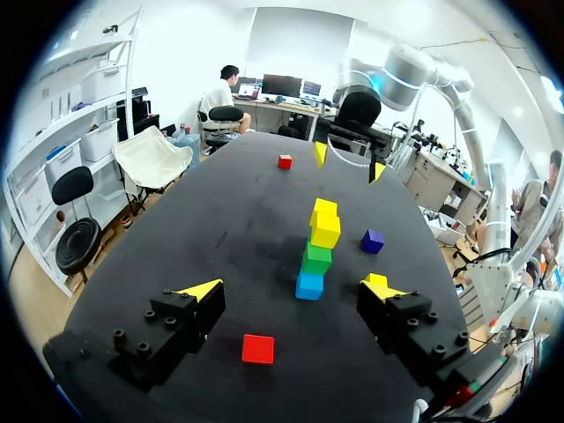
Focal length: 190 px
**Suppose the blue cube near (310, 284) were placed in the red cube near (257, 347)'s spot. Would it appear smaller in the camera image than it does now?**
No.

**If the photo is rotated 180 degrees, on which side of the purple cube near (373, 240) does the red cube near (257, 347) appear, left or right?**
Right.

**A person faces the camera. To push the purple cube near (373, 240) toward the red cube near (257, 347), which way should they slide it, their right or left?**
Right.

